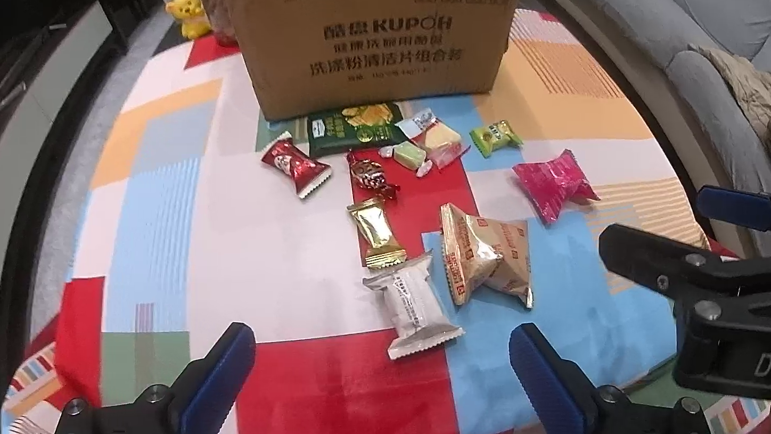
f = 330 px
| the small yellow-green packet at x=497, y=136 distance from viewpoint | 11 inches |
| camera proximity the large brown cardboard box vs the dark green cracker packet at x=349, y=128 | the large brown cardboard box |
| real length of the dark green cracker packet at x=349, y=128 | 3 inches |
